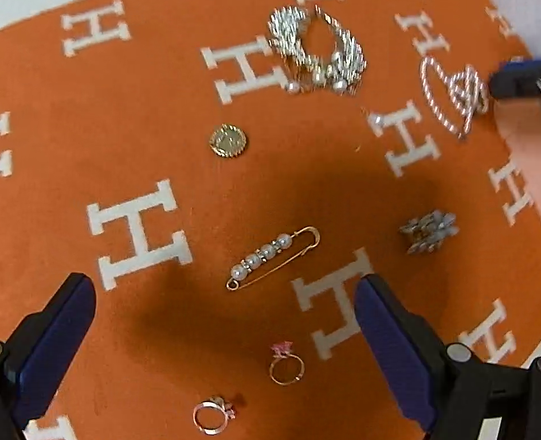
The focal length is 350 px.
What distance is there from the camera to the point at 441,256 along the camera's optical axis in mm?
200

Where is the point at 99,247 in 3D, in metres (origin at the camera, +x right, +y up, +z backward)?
(-0.083, -0.015, -0.159)

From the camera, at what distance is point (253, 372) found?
16.0 cm

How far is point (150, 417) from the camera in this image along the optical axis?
0.143 meters

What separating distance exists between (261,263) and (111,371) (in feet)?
0.299

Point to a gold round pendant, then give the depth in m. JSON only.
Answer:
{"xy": [228, 140], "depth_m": 0.185}

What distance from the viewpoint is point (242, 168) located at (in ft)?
0.610

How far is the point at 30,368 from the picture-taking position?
0.211 feet

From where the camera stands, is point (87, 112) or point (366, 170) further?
point (366, 170)

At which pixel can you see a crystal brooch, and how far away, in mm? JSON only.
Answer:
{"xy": [430, 231], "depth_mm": 188}

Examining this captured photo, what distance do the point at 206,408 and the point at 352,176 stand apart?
5.76 inches

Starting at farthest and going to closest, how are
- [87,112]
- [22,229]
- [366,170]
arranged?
1. [366,170]
2. [87,112]
3. [22,229]

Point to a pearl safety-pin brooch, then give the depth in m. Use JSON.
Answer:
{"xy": [272, 257], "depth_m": 0.175}

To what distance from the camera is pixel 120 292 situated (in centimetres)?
15.6

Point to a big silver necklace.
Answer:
[318,53]

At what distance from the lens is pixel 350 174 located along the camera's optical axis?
0.656 feet

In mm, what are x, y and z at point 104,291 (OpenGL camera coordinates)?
(-79, -36, -154)

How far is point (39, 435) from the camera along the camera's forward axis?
125mm

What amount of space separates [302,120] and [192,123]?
0.212 ft

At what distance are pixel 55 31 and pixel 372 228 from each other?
0.244 metres

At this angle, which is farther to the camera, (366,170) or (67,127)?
(366,170)
